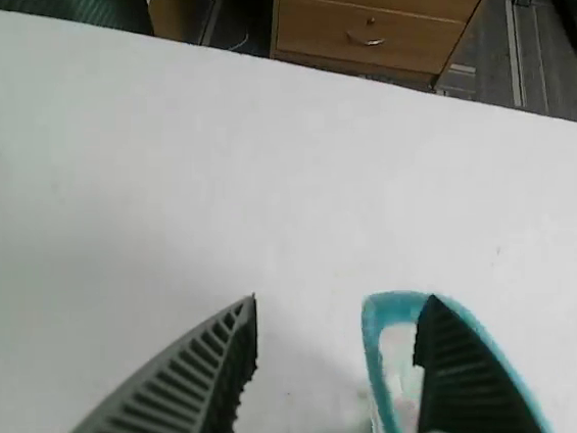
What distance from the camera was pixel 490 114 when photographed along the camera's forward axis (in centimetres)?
45.4

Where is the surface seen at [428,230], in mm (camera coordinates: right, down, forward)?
(116, 11, 386)

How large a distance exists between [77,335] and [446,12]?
50.23 inches

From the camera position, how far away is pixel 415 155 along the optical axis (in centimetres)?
42.1

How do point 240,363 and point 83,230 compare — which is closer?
point 240,363

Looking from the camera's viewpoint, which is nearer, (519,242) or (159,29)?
(519,242)

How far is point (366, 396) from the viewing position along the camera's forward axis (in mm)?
319

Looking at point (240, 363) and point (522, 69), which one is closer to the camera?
point (240, 363)

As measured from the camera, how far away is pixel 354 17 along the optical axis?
4.301 feet

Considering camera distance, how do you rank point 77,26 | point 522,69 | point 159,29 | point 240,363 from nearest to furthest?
point 240,363 < point 77,26 < point 159,29 < point 522,69

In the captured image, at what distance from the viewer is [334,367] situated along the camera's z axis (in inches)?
12.85

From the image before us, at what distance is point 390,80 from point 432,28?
0.704 ft

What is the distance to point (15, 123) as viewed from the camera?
39.4 centimetres

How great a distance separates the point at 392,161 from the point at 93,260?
263 millimetres

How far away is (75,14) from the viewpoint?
933 mm

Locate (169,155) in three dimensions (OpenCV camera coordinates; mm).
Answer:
(-103, -52, 394)

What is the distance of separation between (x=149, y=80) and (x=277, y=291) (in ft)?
0.77

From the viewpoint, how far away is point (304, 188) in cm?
39.3

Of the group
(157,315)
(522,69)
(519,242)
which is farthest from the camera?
(522,69)

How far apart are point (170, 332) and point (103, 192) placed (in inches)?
5.09

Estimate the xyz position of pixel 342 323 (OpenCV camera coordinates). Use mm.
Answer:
(40, 79, 341)

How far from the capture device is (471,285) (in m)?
0.37

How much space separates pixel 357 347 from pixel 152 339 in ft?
0.48
